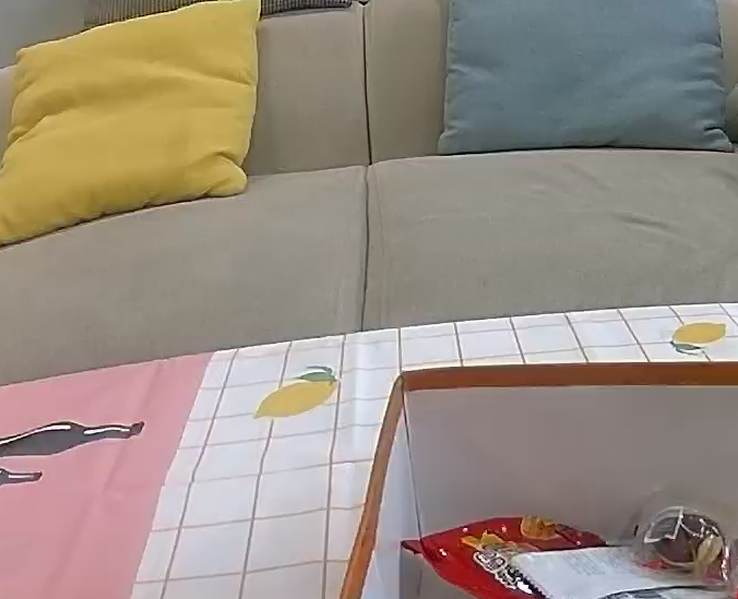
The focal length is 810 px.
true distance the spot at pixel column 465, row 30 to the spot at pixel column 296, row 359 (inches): 30
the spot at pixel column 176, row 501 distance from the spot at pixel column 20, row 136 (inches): 39
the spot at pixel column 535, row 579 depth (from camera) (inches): 13
